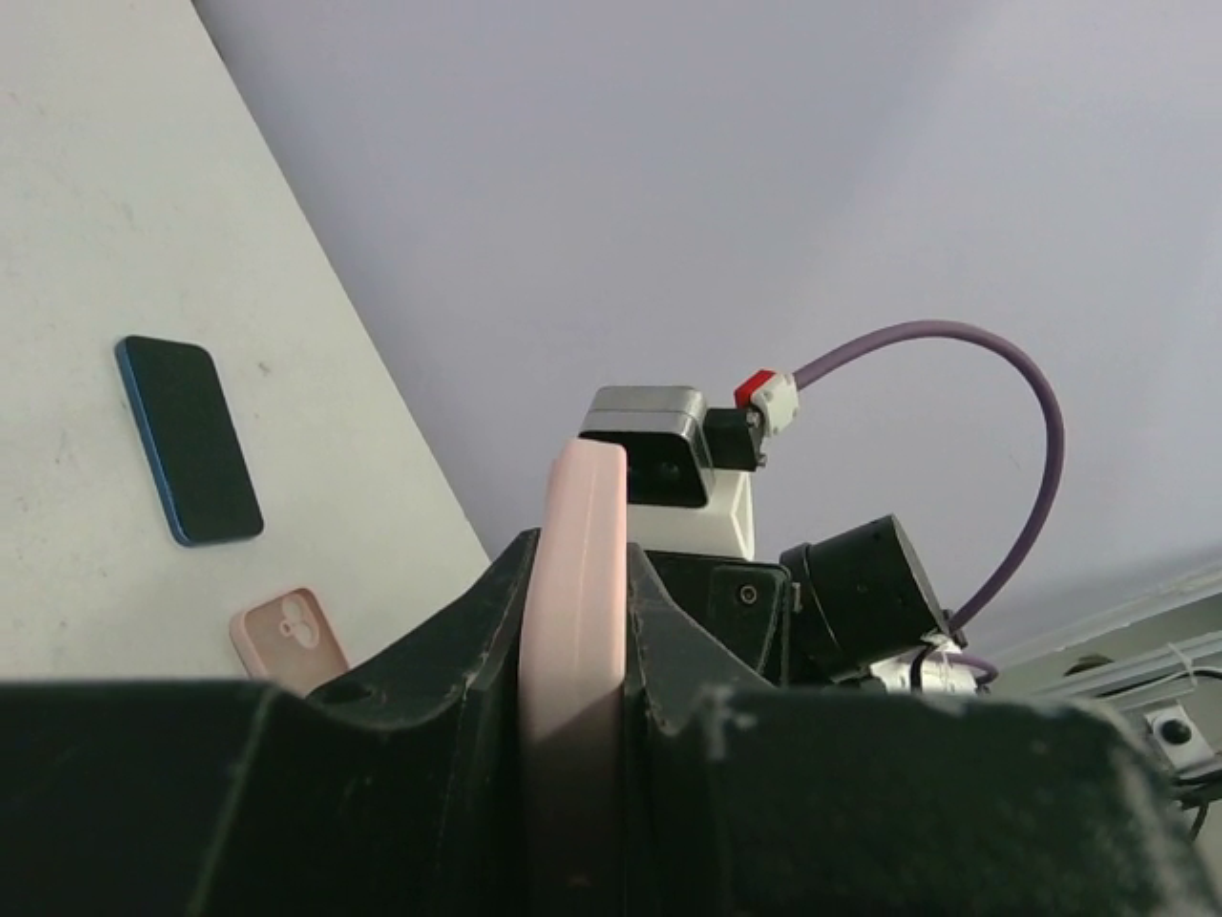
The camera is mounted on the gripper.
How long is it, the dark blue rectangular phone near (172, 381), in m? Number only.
0.144
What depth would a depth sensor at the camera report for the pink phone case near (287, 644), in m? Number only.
0.508
